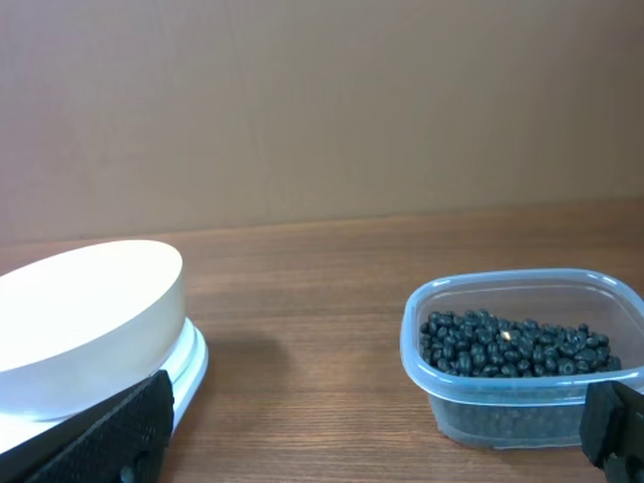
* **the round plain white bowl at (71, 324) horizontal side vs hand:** Left
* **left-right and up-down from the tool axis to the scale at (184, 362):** 15.8 cm to the left, 15.6 cm down
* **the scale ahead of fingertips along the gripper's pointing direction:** 19.5 cm
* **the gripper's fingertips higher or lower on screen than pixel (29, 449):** Higher
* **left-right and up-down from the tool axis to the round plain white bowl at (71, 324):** 26.9 cm to the left, 14.7 cm down
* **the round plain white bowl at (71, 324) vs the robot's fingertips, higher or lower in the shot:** Higher
